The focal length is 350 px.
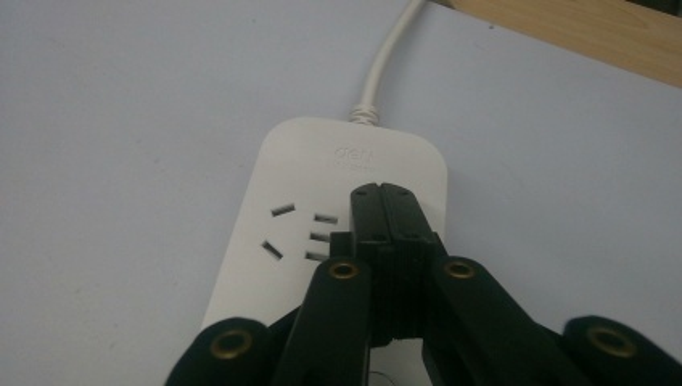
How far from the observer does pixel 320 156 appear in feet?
0.398

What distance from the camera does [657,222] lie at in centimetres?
15.0

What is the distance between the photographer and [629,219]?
0.150m

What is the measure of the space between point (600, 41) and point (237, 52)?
0.697 ft

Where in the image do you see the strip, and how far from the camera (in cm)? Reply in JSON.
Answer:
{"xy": [322, 176], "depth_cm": 11.8}

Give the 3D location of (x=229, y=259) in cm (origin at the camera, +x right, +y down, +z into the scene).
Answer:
(-3.3, 2.0, 10.5)

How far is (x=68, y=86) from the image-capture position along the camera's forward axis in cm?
16.8

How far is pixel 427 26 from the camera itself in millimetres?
196

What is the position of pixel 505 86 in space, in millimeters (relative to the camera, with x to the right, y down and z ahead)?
(85, -55, 180)

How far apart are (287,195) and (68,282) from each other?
0.301 ft

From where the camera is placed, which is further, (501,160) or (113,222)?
(501,160)

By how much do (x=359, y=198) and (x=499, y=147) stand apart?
4.00 inches

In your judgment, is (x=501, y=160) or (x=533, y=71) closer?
(x=501, y=160)

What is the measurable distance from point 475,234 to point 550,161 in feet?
0.180

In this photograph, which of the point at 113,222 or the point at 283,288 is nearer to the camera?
the point at 283,288

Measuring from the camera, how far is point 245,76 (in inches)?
6.91

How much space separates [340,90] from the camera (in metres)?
0.174

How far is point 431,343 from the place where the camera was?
0.074 meters
